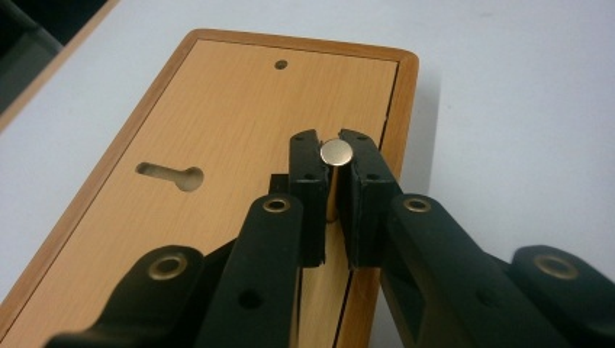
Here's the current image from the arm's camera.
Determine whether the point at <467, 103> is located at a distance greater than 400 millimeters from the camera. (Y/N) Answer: N
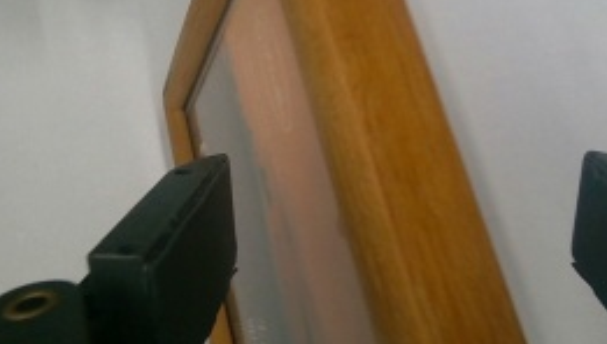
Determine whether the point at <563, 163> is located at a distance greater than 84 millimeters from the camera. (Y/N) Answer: Y
